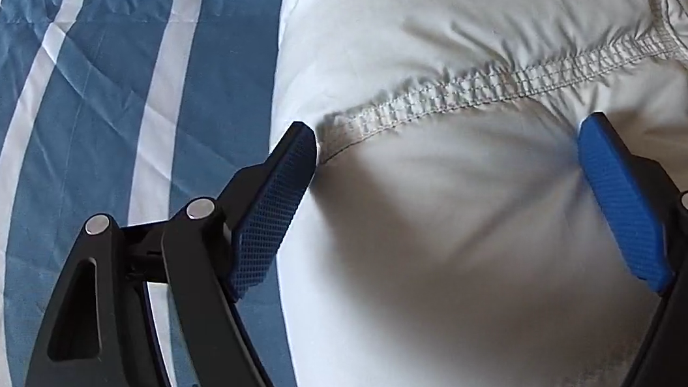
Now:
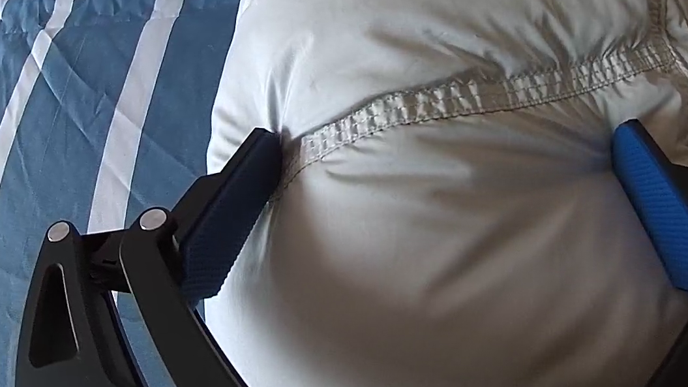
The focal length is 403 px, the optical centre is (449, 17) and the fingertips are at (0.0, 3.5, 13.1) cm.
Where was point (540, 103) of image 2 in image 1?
[552, 89]
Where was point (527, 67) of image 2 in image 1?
[540, 57]
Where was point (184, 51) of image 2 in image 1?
[208, 54]
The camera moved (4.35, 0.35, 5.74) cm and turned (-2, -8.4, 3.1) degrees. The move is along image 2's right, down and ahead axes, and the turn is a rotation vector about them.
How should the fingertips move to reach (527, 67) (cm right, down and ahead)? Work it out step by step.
Match in image 1: (540, 57)
Lens distortion: small
Corrected for the turn = (540, 57) rotated by (2, 8.4, -3.1) degrees = (606, 37)
Disparity in x = 606 - 527 = 79 px
Pixels from centre = 606 - 449 = 157 px
Depth = (focal length × move right - pixels from centre × move ahead) / disparity = (403 × 4.35 - 157 × 5.74) / 79 = (1753.05 - 901.18) / 79 = 851.87 / 79 = 10.8 cm
Right of the camera = (x - centre x) × depth / focal length = (527 - 449) × 10.8 / 403 = 2.1 cm
Down from the camera = (y - centre y) × depth / focal length = (67 - 17) × 10.8 / 403 = 1.3 cm
Offset = (right, down, depth) - fingertips = (2.1, 1.3, 10.8) - (0.0, 3.5, 13.1) = (2.1, -2.2, -2.3) cm
Would closing now pinch that exact spot? no
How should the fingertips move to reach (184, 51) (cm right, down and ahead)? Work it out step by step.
Match in image 1: (208, 54)
Lens distortion: too large to triangulate
Depth ≈ 23.7 cm
Right of the camera ≈ -18.5 cm
Down from the camera ≈ 2.4 cm
Offset = (right, down, depth) - fingertips = (-18.5, 2.4, 23.7) - (0.0, 3.5, 13.1) = (-18.5, -1.1, 10.6) cm
Would closing now pinch that exact spot? no
